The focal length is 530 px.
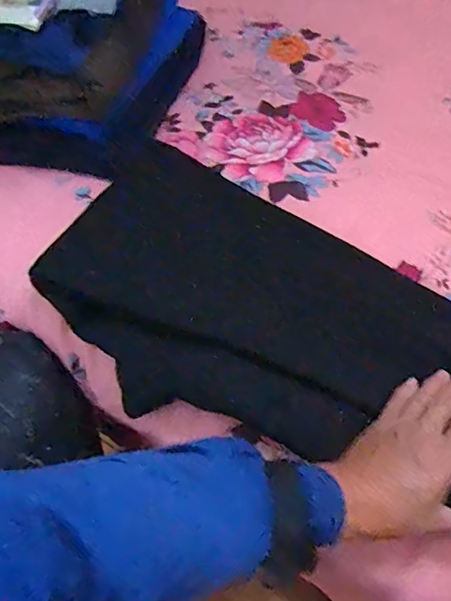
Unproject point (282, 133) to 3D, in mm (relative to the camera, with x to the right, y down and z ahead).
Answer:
(72, -206, 642)

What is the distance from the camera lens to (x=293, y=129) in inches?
25.38

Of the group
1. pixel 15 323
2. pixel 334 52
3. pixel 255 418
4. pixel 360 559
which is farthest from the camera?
pixel 334 52

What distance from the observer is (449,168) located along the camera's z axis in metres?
0.607

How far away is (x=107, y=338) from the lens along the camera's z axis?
51.6 cm

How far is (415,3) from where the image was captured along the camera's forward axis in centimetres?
76.7

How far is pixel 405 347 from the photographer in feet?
1.630

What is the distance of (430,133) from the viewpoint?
645 mm

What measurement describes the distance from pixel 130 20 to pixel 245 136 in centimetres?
18.1

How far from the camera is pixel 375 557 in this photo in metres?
0.441

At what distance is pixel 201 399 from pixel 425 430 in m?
0.202

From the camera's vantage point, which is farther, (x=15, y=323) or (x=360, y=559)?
(x=15, y=323)

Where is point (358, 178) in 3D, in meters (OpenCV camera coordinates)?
(0.156, -0.143, 0.604)

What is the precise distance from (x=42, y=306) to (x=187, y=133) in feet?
0.871

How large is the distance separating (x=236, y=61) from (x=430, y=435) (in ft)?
1.885

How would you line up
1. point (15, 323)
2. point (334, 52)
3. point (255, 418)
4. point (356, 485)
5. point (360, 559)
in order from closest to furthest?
point (356, 485)
point (360, 559)
point (255, 418)
point (15, 323)
point (334, 52)

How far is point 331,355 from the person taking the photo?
506mm

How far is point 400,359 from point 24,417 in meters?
0.356

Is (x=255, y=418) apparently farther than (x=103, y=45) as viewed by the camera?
No

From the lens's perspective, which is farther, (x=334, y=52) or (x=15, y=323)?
(x=334, y=52)

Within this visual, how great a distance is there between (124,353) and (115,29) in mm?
350

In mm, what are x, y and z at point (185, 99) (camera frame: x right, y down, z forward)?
(-53, -270, 700)

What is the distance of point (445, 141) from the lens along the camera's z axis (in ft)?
2.082
